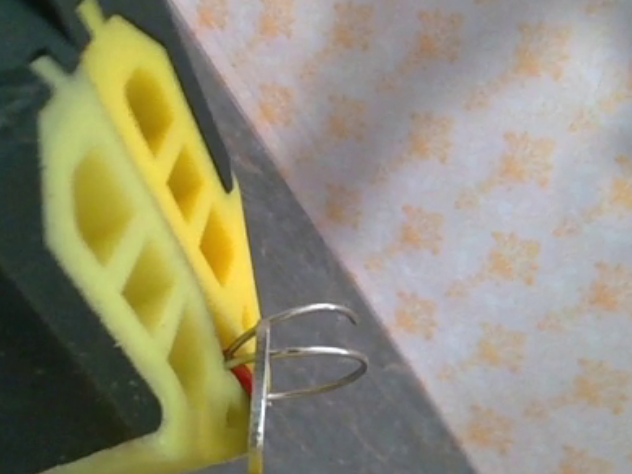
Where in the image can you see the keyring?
(312, 356)

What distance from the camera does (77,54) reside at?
0.213ft

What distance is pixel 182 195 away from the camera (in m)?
0.090

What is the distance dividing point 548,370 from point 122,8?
0.633 metres

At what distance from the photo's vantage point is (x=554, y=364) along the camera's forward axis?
63.2cm

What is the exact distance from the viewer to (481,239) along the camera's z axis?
648 millimetres

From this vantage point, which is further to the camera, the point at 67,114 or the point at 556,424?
the point at 556,424

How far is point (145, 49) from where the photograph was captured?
0.080 metres

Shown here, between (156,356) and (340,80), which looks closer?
(156,356)

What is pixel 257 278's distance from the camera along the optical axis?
61.5 cm

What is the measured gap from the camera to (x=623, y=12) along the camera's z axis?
1.814ft

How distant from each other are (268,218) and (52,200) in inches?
24.49

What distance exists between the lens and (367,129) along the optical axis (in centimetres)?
68.7

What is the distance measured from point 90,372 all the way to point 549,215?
0.601 meters

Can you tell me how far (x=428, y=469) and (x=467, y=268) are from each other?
0.673 ft

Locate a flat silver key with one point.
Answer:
(252,445)

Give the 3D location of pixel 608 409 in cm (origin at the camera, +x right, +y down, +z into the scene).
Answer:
(27.2, 16.3, 61.5)

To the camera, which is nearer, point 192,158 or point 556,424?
point 192,158

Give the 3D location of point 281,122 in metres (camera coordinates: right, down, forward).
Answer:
(-0.041, -0.131, 0.740)
